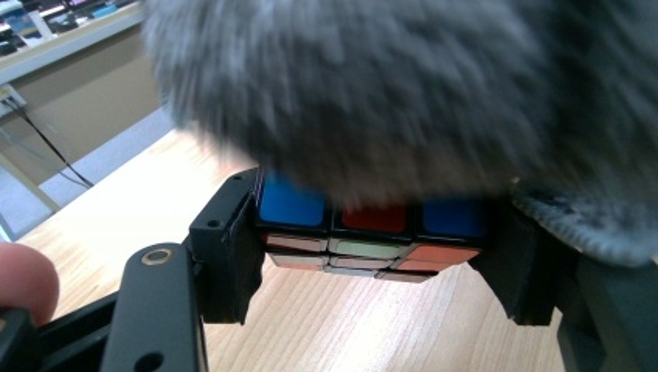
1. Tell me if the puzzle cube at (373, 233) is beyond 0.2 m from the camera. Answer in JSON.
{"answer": false}
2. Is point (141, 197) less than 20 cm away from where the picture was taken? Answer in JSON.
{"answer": false}
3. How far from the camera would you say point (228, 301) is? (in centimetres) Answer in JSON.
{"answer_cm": 7.8}
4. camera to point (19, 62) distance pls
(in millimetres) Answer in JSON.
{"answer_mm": 1140}
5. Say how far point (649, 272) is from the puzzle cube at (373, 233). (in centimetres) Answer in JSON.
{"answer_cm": 5.3}
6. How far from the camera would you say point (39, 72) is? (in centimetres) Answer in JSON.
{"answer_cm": 119.2}
